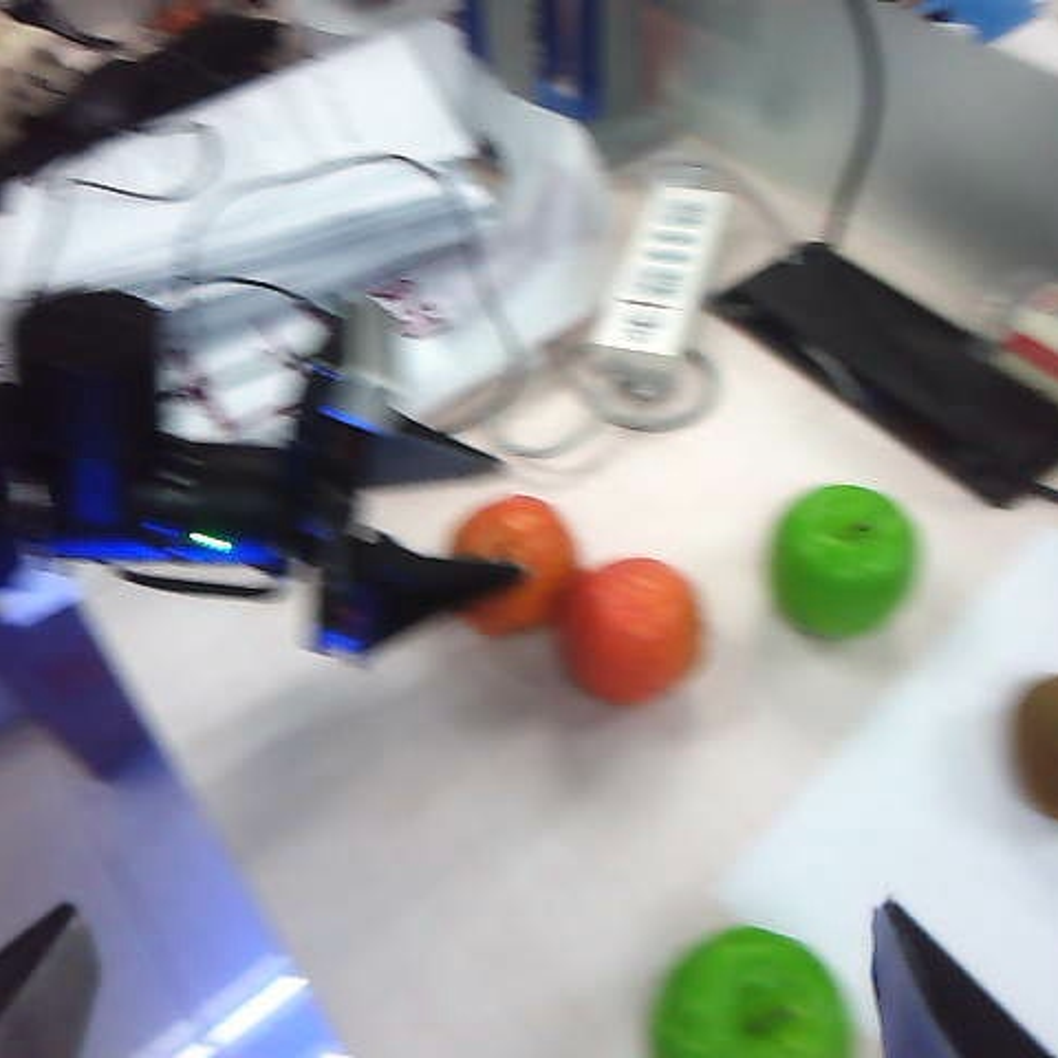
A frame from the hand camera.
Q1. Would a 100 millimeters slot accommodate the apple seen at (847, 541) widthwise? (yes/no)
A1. Yes.

